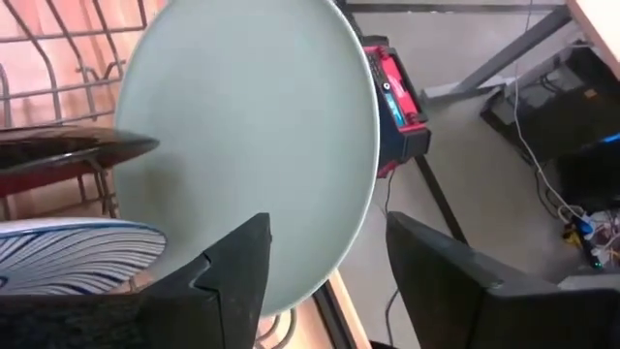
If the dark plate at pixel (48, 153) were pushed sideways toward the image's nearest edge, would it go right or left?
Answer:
left
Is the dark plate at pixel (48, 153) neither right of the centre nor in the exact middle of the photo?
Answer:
yes
